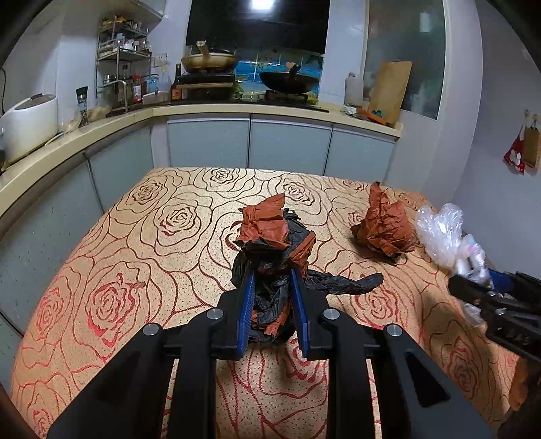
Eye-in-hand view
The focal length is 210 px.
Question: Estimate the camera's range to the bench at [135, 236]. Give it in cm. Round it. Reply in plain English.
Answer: The camera sees the bench at [135, 236] at a depth of 22 cm.

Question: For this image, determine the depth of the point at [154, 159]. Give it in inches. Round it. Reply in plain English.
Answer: In camera coordinates, the point at [154, 159] has a depth of 32 in.

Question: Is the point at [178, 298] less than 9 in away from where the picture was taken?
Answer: yep

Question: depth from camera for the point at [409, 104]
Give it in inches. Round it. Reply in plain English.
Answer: The point at [409, 104] sits 29 in from the camera.

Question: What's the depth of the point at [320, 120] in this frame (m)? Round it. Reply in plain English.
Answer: The point at [320, 120] appears at a camera distance of 0.81 m.

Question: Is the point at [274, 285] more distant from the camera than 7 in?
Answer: nope

